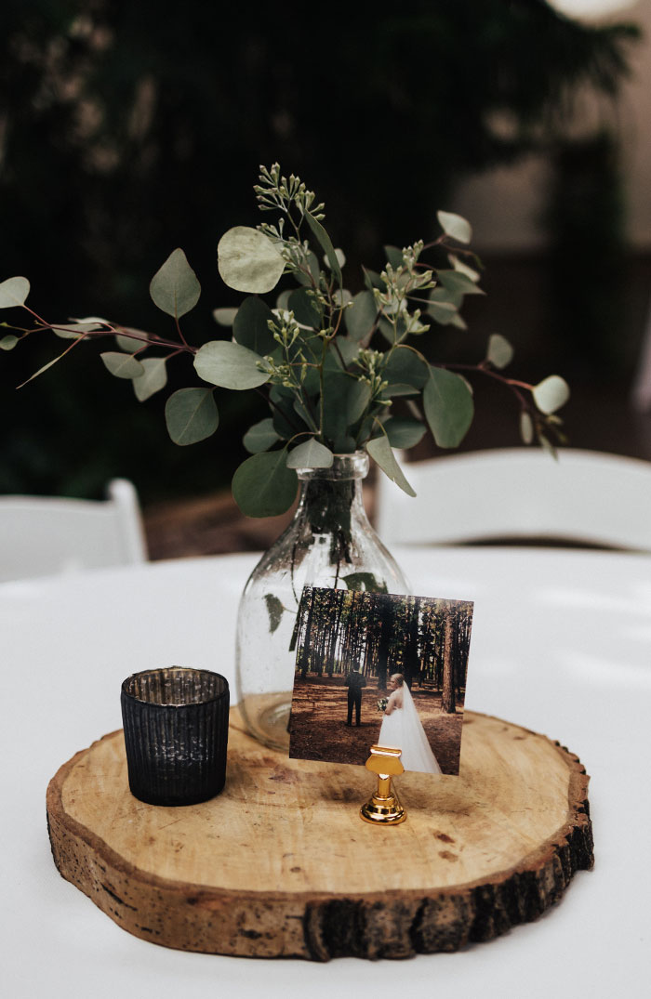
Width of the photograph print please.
roughly 104 millimetres
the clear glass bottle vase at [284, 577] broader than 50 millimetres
yes
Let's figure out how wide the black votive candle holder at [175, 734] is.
roughly 62 millimetres
